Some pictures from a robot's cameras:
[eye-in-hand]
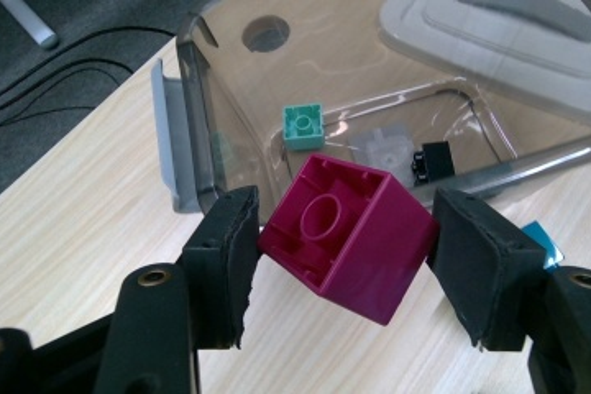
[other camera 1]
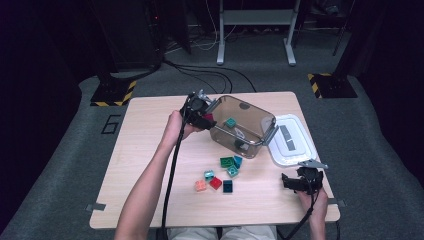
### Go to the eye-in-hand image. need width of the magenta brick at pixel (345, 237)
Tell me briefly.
My estimate is 1.6 inches.

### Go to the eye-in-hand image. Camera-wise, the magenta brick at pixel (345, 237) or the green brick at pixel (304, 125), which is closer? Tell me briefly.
The closer one is the magenta brick.

